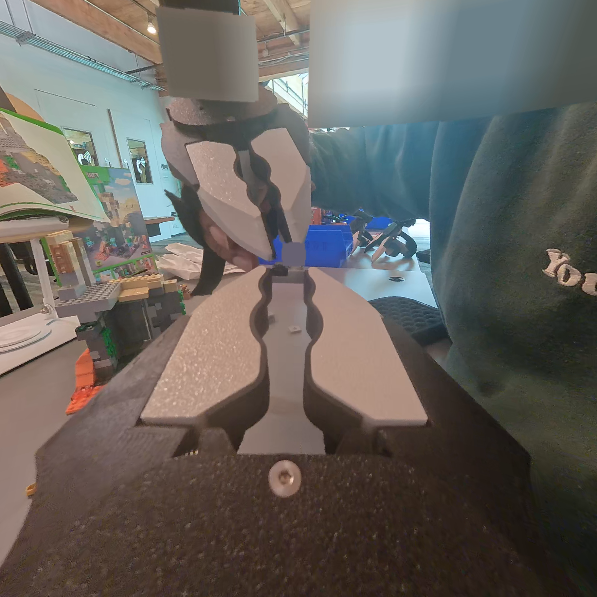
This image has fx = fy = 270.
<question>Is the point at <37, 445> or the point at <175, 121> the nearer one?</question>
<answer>The point at <175, 121>.</answer>
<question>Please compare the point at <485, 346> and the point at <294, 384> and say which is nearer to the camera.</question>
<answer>The point at <485, 346>.</answer>
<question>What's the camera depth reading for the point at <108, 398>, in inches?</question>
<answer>About 2.6 inches.</answer>
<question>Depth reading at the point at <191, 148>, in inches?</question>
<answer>About 6.2 inches.</answer>
